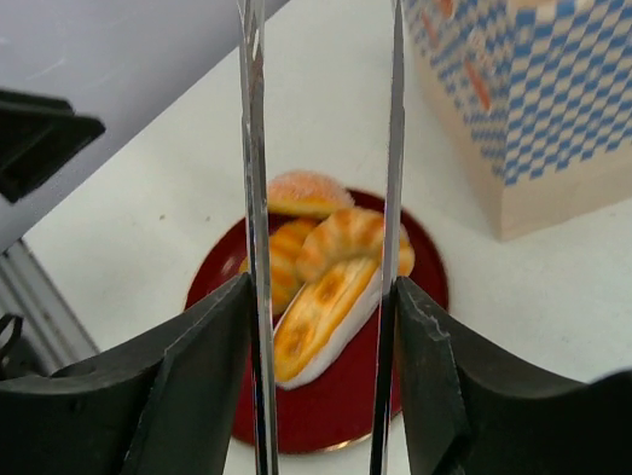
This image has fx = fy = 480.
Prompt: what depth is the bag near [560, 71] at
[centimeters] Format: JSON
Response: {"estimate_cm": 31.6}

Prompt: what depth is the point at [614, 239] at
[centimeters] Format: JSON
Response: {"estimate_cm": 46.8}

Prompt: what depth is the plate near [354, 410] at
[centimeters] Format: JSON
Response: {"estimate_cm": 46.0}

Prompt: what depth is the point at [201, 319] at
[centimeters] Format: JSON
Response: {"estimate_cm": 10.6}

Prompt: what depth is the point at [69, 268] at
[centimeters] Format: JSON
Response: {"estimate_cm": 68.4}

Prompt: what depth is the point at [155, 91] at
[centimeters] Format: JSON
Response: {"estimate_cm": 82.8}

